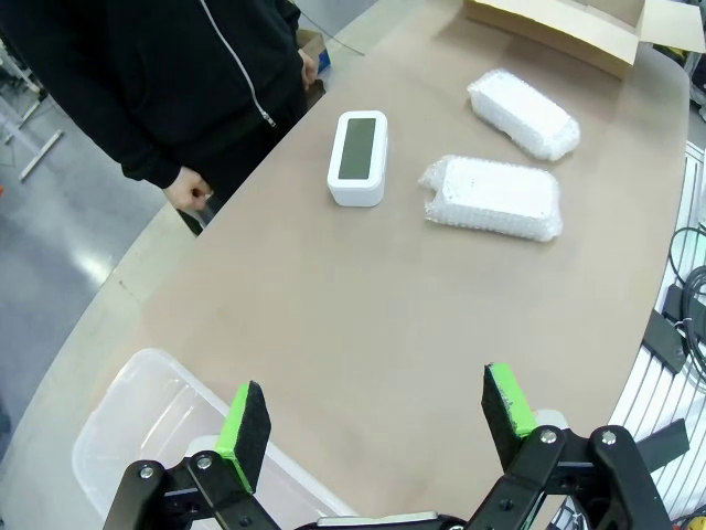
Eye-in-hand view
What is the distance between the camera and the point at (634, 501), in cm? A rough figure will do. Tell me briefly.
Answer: The point at (634, 501) lies at roughly 6 cm from the camera.
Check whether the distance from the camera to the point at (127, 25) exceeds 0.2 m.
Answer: yes
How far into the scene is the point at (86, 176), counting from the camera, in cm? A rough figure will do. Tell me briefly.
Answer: From the viewpoint of this photo, the point at (86, 176) is 200 cm away.
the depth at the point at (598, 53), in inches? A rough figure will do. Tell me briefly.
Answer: Seen from the camera, the point at (598, 53) lies at a depth of 21 in.
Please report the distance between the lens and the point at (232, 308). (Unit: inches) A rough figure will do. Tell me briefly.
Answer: The camera is separated from the point at (232, 308) by 20 in.
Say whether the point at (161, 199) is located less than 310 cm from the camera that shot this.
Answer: yes
